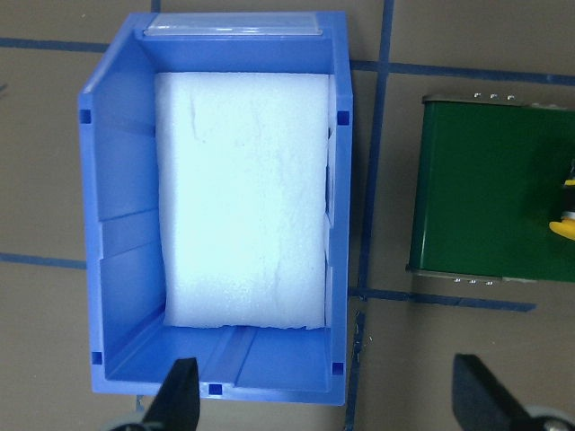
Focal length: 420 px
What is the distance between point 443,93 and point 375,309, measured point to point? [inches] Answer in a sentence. The distance separating point 443,93 and point 375,309 is roughly 9.4 inches.
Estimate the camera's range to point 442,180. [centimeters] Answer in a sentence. Point 442,180 appears at a camera distance of 36.8 centimeters.
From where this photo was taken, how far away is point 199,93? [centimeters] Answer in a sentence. Point 199,93 appears at a camera distance of 41.2 centimeters.
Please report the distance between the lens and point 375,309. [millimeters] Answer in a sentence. From the lens, point 375,309 is about 456 millimeters away.
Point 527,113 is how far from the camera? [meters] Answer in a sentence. Point 527,113 sits 0.358 meters from the camera.
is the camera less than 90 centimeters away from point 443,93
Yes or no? yes
